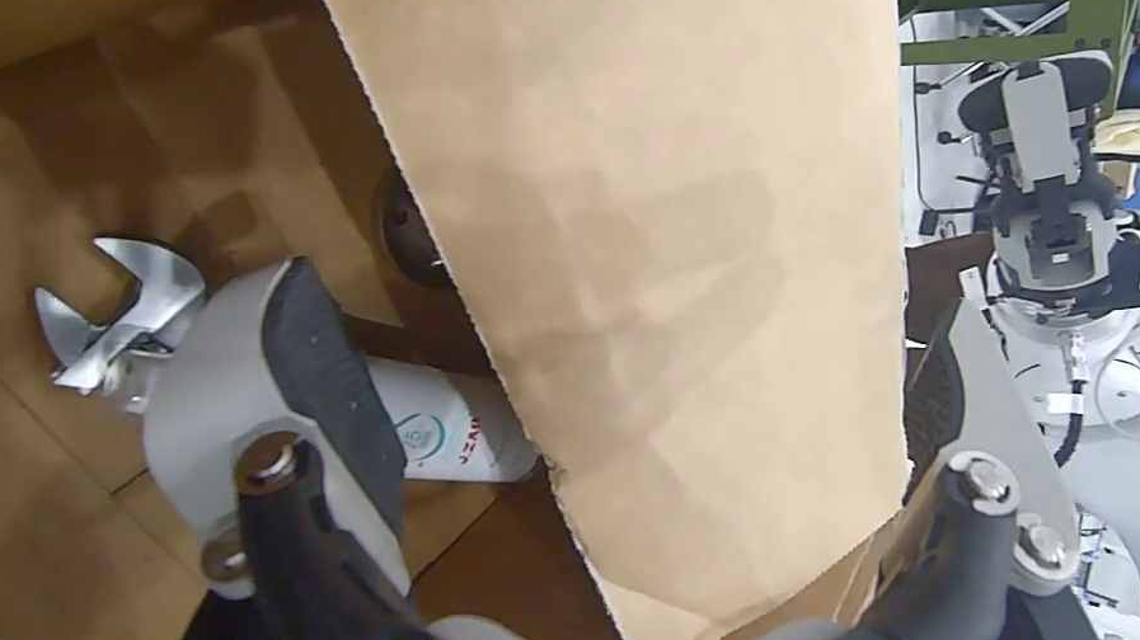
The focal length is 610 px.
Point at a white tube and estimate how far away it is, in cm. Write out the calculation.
Pixel: (446, 446)
Endpoints: (440, 481), (460, 375)
Apparent span = √((460 - 440)² + (481 - 375)²) = 108 px
Physical span ≈ 3.8 cm
Depth = focal length · physical span / apparent span = 610 · 3.8 / 108 = 21.5 cm
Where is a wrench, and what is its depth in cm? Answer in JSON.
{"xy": [115, 333], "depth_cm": 15.3}
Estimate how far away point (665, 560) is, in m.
0.18
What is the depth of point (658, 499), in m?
0.17
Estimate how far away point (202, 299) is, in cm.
17.4
